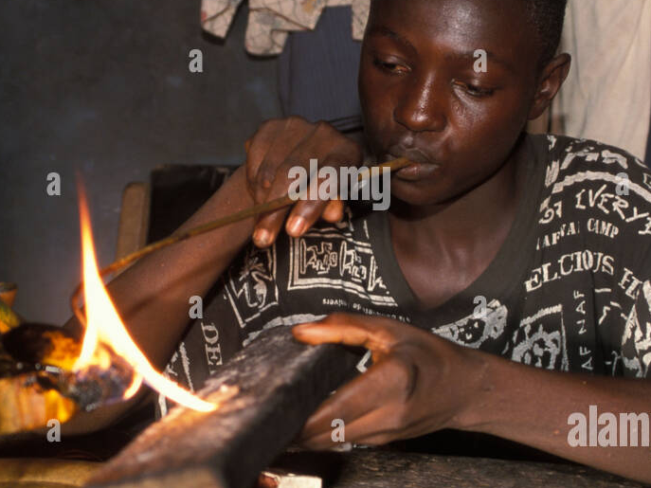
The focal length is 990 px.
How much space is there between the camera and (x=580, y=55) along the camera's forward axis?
2966 mm

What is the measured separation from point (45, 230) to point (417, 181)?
2.51 meters

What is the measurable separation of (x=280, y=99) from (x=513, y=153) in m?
1.40

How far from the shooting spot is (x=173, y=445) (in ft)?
3.35

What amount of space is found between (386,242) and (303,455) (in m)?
0.59

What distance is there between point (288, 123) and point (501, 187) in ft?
1.54

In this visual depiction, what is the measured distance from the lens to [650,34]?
9.55ft

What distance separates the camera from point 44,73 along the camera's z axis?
152 inches

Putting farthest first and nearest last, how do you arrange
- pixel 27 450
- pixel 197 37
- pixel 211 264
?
pixel 197 37
pixel 211 264
pixel 27 450

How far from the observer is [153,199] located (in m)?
3.18

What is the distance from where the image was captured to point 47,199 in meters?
3.97

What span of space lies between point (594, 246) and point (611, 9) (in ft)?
3.64

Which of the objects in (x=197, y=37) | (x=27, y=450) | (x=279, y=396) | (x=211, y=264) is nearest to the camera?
(x=279, y=396)

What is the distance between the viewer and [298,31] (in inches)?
127

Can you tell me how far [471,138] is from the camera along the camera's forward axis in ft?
6.03

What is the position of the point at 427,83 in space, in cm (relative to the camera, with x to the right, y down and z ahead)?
(19, -29, 180)

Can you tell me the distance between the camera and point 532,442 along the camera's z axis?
5.14 ft

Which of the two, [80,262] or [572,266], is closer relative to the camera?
[572,266]

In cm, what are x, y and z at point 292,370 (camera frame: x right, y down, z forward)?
(-4, 16, 123)

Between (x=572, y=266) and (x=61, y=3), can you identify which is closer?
(x=572, y=266)

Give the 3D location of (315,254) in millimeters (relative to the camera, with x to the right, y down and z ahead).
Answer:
(-22, 22, 2151)

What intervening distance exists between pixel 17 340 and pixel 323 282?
3.40ft

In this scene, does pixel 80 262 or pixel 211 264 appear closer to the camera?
pixel 211 264
